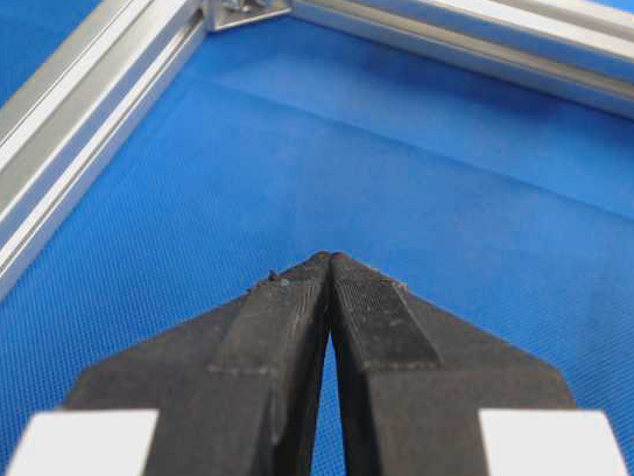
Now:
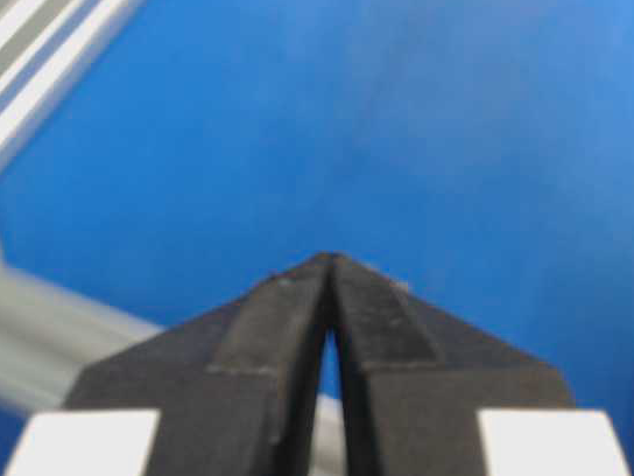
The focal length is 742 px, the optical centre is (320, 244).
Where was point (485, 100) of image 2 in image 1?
hidden
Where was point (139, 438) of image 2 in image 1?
on the gripper
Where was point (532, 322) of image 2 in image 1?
out of view
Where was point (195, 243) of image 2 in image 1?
out of view
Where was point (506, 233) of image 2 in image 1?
out of view
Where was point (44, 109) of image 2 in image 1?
out of view
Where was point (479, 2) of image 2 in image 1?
[436, 257]
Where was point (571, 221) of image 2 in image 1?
out of view
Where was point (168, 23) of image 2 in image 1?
[52, 302]
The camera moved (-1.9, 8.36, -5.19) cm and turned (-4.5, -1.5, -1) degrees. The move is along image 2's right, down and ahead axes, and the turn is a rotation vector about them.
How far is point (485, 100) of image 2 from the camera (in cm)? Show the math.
In image 1: hidden, so can't triangulate
Depth by eye ≈ 27.1 cm
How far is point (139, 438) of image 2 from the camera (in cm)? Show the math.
In image 1: it moves with the camera, so can't triangulate
Depth by eye ≈ 6.8 cm
